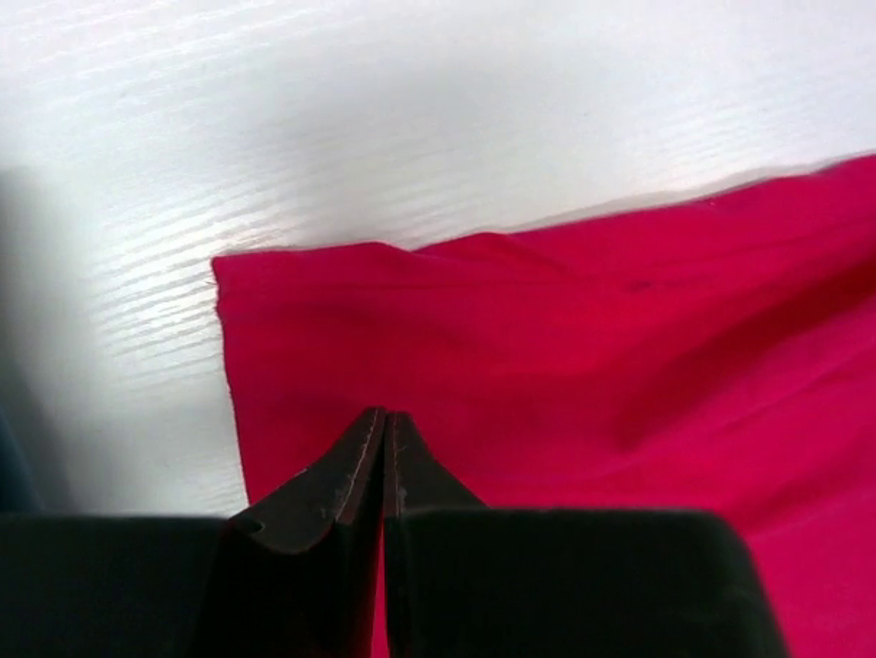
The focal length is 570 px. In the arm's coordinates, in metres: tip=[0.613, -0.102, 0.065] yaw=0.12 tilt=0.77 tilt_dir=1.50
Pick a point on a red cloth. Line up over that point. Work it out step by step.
Red cloth: at (671, 355)
Going straight down, the gripper lands at: (375, 400)
Offset right in the picture ≈ 0.096 m
Offset up in the picture ≈ 0.014 m
Picture right, in the arm's axes = (cos(yaw), sin(yaw)) = (cos(0.12), sin(0.12)) = (0.993, 0.120)
Picture up, in the arm's axes = (-sin(yaw), cos(yaw)) = (-0.120, 0.993)
Move = offset right × picture right + offset up × picture up = 0.096 × (0.993, 0.120) + 0.014 × (-0.120, 0.993) = (0.094, 0.025) m
Goal = tip + move = (0.613, -0.102) + (0.094, 0.025) = (0.707, -0.077) m
Distance to move = √(0.094² + 0.025²) = 0.097 m
Already lined up (within 0.02 m)? 0.097 ≥ 0.02, so no
